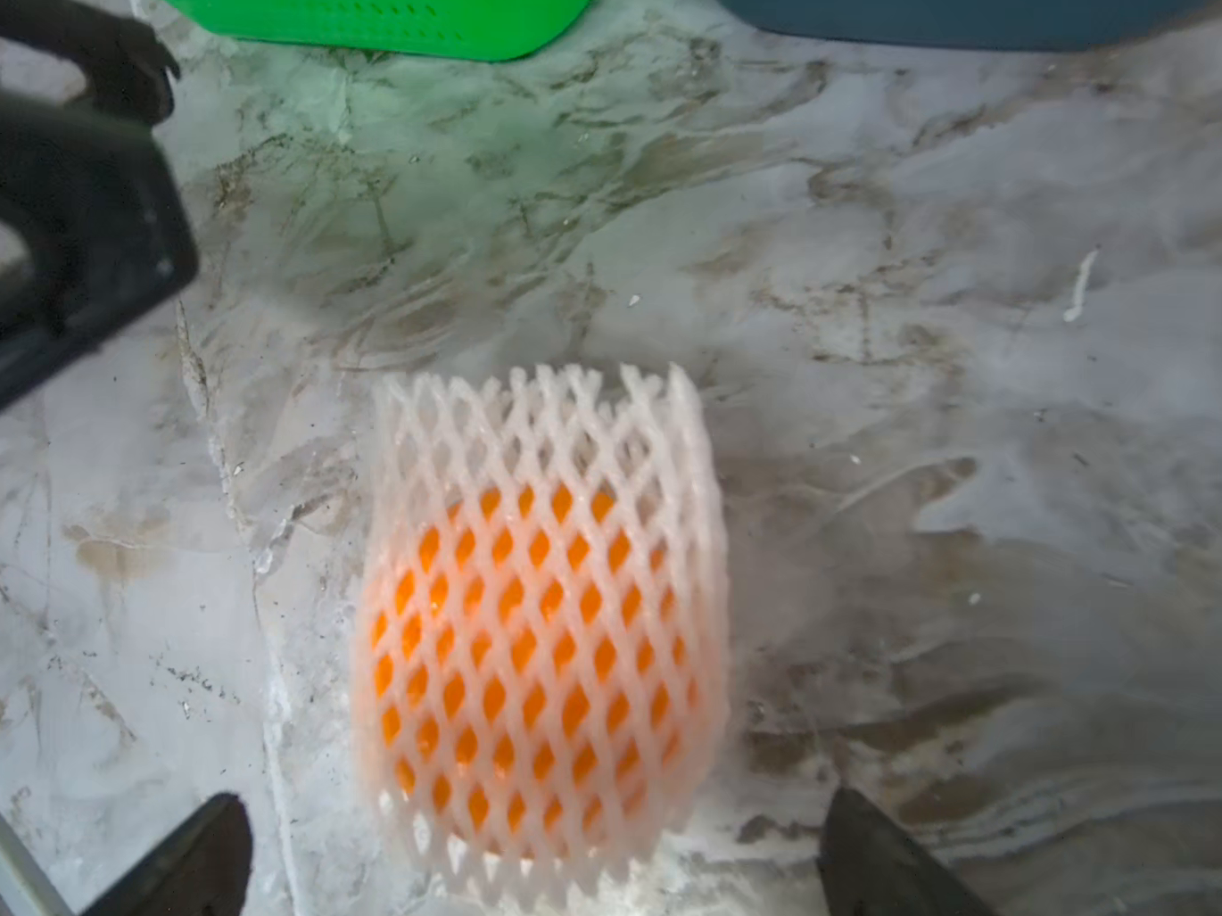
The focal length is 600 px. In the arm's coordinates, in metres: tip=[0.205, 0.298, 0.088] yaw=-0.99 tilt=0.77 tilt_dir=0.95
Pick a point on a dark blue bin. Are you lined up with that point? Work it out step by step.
Dark blue bin: pixel (1027, 1)
Going straight down, the gripper lands at: (571, 798)
Gap right in the image ~ 0.108 m
Gap up in the image ~ 0.170 m
Image right, in the arm's axes = (cos(yaw), sin(yaw)) = (cos(-0.99), sin(-0.99)) = (0.549, -0.836)
Image up, in the arm's axes = (-sin(yaw), cos(yaw)) = (0.836, 0.549)
Move = gap right * image right + gap up * image up = 0.108 * (0.549, -0.836) + 0.170 * (0.836, 0.549) = (0.201, 0.003) m
Target = tip + move = (0.205, 0.298) + (0.201, 0.003) = (0.406, 0.301) m
Length of the move = sqrt(0.201**2 + 0.003**2) = 0.201 m
Lined up (within 0.02 m)? 0.201 >= 0.02, so no
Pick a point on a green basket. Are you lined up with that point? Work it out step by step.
Green basket: pixel (468, 4)
Going straight down, the gripper lands at: (571, 798)
Gap right in the image ~ -0.036 m
Gap up in the image ~ 0.203 m
Image right, in the arm's axes = (cos(yaw), sin(yaw)) = (cos(-0.99), sin(-0.99)) = (0.549, -0.836)
Image up, in the arm's axes = (-sin(yaw), cos(yaw)) = (0.836, 0.549)
Move = gap right * image right + gap up * image up = -0.036 * (0.549, -0.836) + 0.203 * (0.836, 0.549) = (0.150, 0.142) m
Target = tip + move = (0.205, 0.298) + (0.150, 0.142) = (0.355, 0.440) m
Length of the move = sqrt(0.150**2 + 0.142**2) = 0.207 m
Lined up (within 0.02 m)? 0.207 >= 0.02, so no
